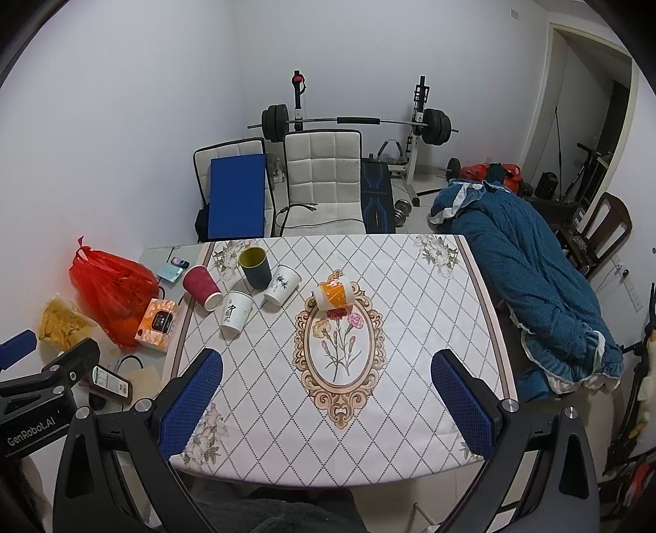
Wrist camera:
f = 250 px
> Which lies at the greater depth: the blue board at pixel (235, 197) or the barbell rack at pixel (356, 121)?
The barbell rack is further.
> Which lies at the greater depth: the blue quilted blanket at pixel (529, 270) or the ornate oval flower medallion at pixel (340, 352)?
The blue quilted blanket is further.
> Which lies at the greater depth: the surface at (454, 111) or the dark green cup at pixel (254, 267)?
The surface at (454, 111) is further.
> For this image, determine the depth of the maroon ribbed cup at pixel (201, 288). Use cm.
I'd estimate 59.8 centimetres.
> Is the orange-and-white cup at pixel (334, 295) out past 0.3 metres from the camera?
Yes.
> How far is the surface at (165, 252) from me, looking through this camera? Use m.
I'd say 0.781 metres.
